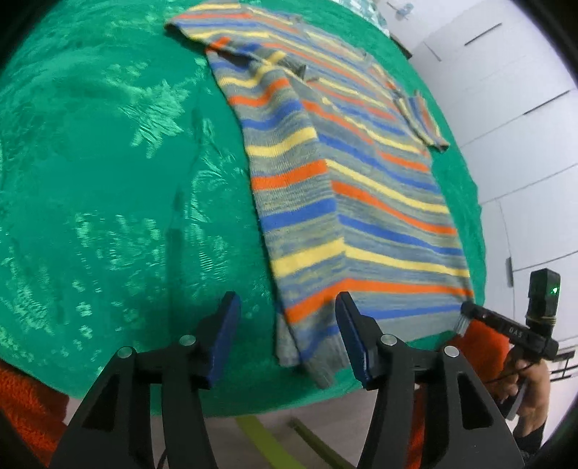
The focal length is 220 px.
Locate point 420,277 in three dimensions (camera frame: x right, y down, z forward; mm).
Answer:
(146, 41, 208)

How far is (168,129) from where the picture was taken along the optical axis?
0.13m

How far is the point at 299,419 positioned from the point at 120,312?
82.6 cm

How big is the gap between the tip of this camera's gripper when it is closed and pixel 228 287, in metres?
0.04

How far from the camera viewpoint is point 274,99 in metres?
0.17

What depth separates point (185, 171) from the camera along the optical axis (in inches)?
5.23

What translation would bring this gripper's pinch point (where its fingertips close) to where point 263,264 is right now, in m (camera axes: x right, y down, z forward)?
(-0.014, -0.018, 0.015)

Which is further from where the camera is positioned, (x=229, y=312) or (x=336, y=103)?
(x=336, y=103)

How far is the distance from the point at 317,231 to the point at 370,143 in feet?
0.49

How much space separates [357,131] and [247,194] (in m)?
0.15

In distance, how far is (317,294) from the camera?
14.3cm

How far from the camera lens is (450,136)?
18.07 inches

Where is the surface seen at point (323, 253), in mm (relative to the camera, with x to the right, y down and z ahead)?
(25, 9, 148)

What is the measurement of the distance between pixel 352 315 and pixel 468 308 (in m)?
0.25

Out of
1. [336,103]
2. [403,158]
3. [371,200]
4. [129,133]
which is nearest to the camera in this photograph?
[129,133]

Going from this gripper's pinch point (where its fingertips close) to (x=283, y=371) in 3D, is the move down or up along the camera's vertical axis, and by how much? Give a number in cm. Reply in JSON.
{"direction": "down", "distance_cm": 5.6}

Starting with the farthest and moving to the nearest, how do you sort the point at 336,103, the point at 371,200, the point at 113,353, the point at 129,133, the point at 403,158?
the point at 403,158 > the point at 336,103 > the point at 371,200 > the point at 129,133 > the point at 113,353

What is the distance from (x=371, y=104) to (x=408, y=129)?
0.09 meters

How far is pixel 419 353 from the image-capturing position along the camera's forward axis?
68mm

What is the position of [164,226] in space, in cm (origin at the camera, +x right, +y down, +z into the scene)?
(-7.3, -0.8, 12.0)

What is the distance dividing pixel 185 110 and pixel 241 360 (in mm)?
185

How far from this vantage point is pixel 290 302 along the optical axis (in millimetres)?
138

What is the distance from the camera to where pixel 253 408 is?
119mm

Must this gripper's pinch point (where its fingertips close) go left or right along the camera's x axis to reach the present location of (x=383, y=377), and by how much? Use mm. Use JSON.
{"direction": "right", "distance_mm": 35}

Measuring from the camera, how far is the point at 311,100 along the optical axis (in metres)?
0.19

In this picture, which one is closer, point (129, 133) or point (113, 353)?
point (113, 353)

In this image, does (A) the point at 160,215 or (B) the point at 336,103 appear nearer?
(A) the point at 160,215
